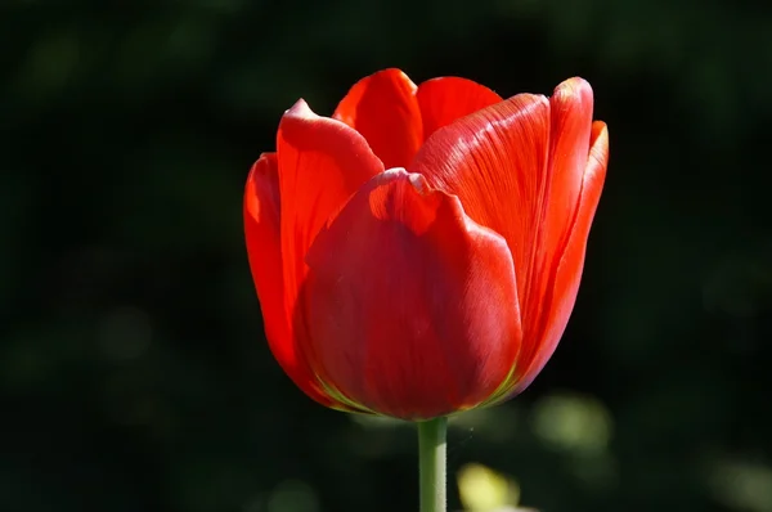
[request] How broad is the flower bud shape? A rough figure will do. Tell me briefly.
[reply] Something like 7 cm.
